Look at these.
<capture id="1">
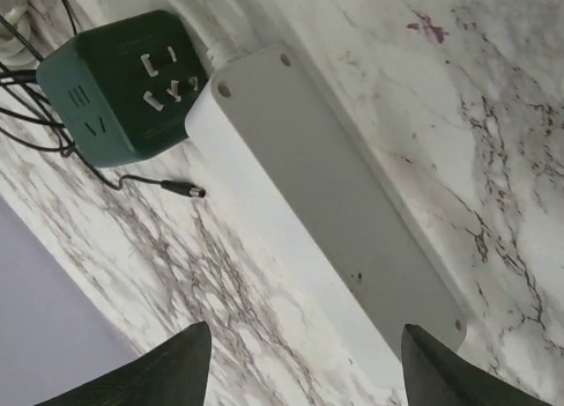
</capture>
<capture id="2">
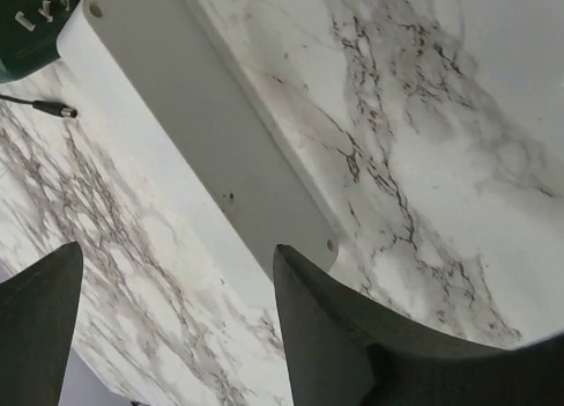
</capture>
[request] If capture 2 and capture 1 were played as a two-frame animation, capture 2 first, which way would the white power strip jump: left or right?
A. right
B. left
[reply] A
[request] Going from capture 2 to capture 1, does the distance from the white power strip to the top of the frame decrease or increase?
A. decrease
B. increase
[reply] B
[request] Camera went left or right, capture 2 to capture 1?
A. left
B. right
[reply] A
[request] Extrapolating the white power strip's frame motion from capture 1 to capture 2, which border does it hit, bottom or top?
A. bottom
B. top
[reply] B
